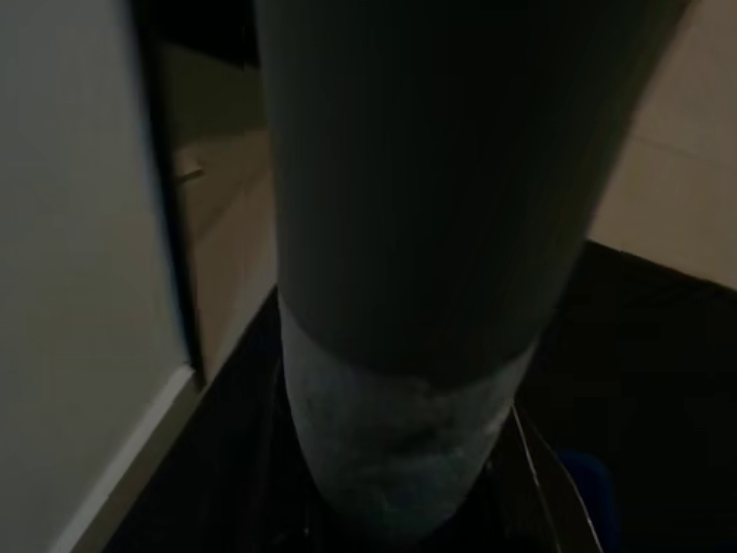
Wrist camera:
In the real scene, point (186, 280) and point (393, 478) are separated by 71.5 cm, point to point.
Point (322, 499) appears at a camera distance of 6.9 cm.
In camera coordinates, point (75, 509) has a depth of 66.1 cm.
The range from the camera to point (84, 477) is 65.8 cm.
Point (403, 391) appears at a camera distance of 6.2 cm.
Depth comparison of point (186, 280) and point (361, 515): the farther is point (186, 280).
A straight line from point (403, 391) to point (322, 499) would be 1.8 cm long.
